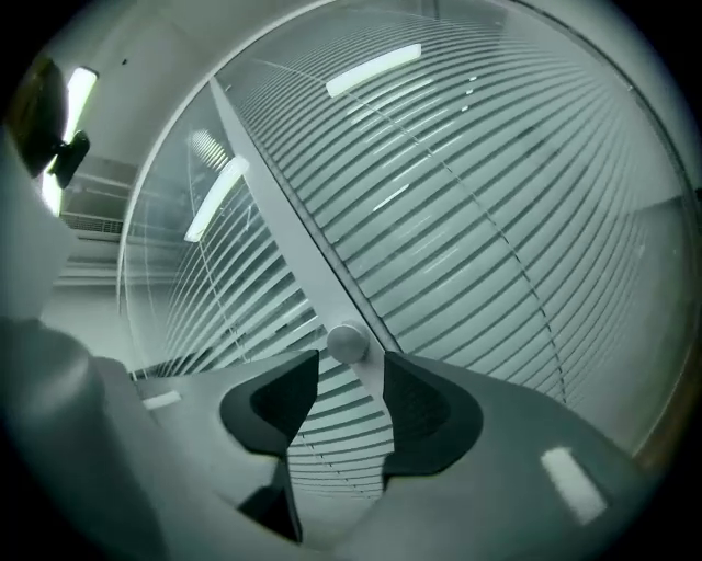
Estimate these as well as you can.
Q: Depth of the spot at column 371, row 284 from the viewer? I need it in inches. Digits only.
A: 6.0
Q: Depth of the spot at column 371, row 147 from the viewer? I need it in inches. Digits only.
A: 6.0
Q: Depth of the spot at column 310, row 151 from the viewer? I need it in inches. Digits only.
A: 6.6
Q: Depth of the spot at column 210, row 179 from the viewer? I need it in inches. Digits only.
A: 9.1
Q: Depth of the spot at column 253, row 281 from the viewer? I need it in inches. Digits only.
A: 7.6
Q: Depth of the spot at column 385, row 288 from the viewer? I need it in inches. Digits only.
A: 5.9
